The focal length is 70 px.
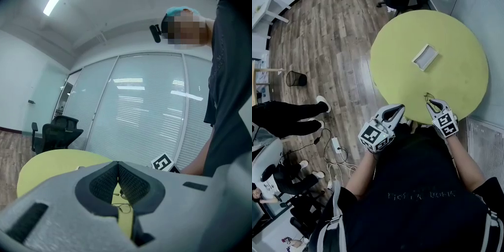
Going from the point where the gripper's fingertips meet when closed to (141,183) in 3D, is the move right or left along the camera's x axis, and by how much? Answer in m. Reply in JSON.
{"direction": "right", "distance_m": 0.022}

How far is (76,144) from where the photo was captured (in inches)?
42.97

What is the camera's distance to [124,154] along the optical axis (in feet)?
2.627

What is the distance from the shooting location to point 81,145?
1041mm

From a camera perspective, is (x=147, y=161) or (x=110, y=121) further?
(x=110, y=121)

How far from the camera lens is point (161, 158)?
0.227 m

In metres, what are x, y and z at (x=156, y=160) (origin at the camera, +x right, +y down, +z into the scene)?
(0.106, 0.116, 0.234)

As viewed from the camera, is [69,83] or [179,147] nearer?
[179,147]

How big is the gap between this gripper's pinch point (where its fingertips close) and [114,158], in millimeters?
799

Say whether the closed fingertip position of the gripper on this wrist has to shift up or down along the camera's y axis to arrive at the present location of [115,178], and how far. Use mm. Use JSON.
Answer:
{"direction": "down", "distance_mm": 21}

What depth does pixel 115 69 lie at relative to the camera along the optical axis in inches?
42.79

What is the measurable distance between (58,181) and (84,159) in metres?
0.661

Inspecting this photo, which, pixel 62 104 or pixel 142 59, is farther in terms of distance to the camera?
pixel 62 104

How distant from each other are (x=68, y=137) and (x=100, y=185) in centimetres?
99.8

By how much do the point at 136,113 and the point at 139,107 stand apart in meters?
0.090

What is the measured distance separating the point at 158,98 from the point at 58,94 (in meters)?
2.888

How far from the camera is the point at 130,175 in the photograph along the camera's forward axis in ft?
0.243

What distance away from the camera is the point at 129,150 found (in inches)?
31.25

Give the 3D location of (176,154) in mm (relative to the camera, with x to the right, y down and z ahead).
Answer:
(489, 268, 634)

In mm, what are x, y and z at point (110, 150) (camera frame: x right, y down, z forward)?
(-177, 302, 860)

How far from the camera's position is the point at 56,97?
1741 mm

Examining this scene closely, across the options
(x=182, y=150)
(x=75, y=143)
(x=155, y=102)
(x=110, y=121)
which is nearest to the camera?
(x=182, y=150)

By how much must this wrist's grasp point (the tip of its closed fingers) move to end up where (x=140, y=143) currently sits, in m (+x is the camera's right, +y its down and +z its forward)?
(0.160, 0.130, 0.659)

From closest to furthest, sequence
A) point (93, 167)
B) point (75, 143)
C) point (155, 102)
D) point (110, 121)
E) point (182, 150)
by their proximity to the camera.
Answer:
1. point (93, 167)
2. point (182, 150)
3. point (155, 102)
4. point (110, 121)
5. point (75, 143)

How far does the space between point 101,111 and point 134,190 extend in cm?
105.3

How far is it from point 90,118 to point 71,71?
8.013 feet

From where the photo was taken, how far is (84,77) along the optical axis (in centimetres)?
137.3
